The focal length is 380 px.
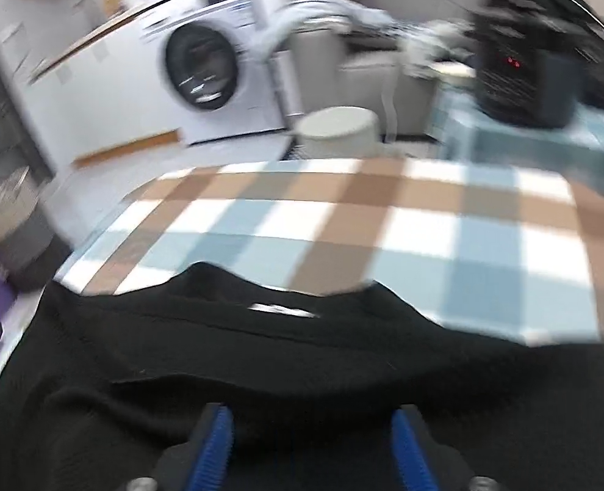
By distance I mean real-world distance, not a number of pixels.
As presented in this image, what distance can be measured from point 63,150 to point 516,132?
2862mm

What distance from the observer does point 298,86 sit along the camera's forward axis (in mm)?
1458

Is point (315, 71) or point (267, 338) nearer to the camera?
point (267, 338)

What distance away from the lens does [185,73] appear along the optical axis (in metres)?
1.73

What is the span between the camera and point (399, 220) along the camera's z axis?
0.34 metres

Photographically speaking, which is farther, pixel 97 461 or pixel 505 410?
pixel 97 461

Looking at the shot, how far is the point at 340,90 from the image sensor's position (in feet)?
4.63

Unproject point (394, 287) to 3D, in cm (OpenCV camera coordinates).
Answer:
(6.9, 3.1, 27.2)

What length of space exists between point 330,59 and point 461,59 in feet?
1.65

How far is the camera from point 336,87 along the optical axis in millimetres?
1410

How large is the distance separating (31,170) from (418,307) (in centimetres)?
305.1

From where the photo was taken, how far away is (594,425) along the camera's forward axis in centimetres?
13.4

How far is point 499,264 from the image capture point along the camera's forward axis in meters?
0.27

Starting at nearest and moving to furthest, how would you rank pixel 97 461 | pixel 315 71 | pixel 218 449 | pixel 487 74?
pixel 218 449 < pixel 97 461 < pixel 487 74 < pixel 315 71

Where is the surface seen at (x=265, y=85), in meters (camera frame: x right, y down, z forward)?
(-0.174, -0.771, 1.670)

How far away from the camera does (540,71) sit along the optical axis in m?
0.58

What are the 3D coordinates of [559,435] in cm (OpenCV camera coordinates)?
(13.3, 8.9, 13.9)

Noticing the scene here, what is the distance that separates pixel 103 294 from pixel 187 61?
173.5cm

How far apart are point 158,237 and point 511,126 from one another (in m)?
0.71

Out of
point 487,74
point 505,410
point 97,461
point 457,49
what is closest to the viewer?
point 505,410

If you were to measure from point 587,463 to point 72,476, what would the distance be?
0.33 meters

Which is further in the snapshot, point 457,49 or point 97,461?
point 457,49

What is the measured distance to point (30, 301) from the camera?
1.22 metres
